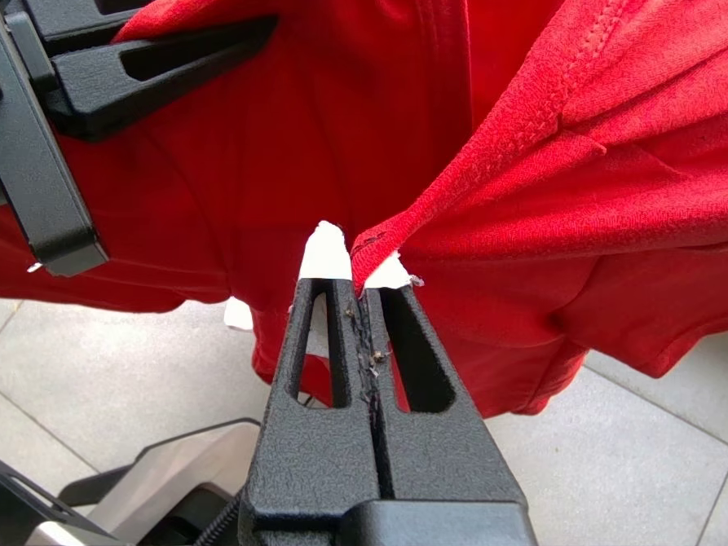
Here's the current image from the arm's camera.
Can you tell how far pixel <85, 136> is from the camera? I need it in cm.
About 13.9 cm

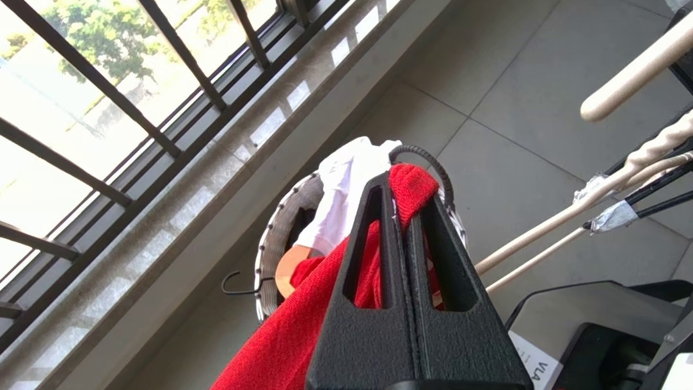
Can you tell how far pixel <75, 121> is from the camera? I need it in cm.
About 67.1 cm

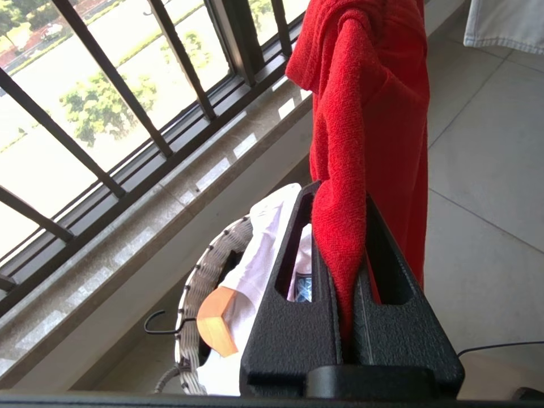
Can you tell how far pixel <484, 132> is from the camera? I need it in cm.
About 107.6 cm

